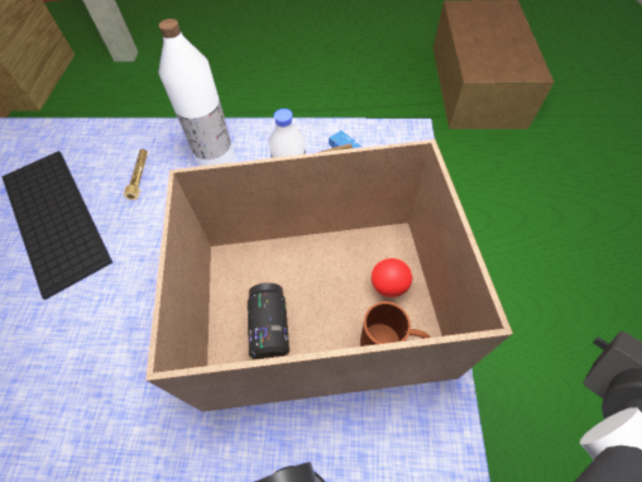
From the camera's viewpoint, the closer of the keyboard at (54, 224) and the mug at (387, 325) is the mug.
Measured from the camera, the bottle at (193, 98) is 69.2 centimeters away.
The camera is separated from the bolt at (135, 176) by 82.9 centimeters.
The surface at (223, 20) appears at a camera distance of 252.4 centimeters.
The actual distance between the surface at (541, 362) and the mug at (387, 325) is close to 98.9 centimeters.
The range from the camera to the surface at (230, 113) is 206.0 centimeters.
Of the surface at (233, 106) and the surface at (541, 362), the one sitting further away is the surface at (233, 106).
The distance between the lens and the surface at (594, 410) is 129.7 centimeters.
